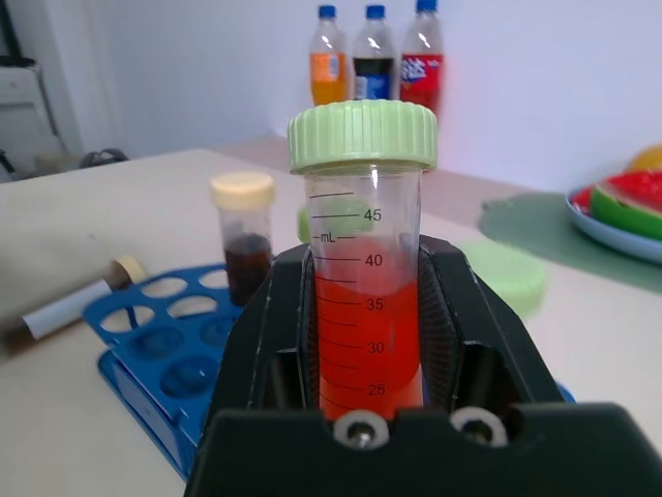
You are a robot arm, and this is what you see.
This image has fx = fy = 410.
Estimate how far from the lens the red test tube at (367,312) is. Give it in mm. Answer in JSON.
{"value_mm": 86}

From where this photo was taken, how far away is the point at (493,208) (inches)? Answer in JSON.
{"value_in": 20.4}

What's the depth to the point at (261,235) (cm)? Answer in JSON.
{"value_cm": 23.1}

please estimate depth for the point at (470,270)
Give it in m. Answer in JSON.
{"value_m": 0.080}

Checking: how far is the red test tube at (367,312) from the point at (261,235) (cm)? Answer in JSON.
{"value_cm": 15.3}

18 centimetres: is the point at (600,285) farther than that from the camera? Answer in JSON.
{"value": true}

